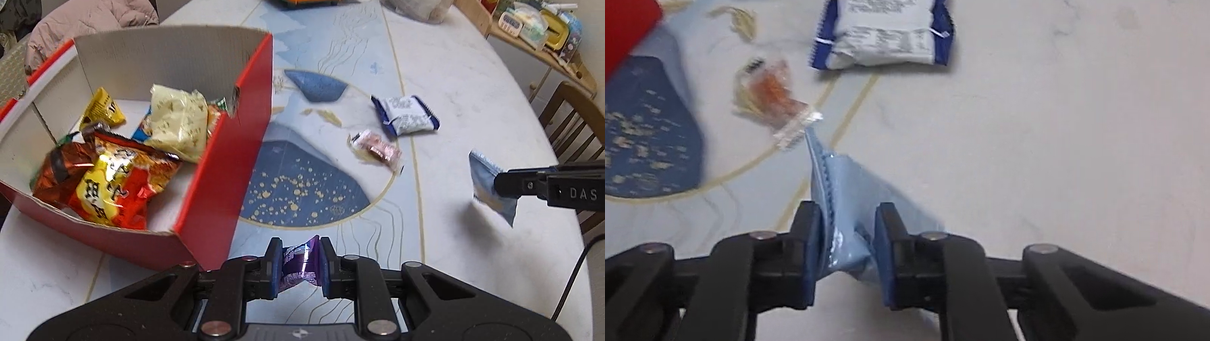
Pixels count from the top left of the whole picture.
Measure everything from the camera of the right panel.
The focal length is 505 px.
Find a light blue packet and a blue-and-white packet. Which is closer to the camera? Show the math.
Light blue packet: pixel (841, 196), depth ~ 14.6 cm
Blue-and-white packet: pixel (885, 35), depth ~ 28.7 cm
Comparison: 14.6 < 28.7
Closer: light blue packet
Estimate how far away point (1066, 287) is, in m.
0.074
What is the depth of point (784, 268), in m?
0.097
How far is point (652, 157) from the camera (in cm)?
28.2
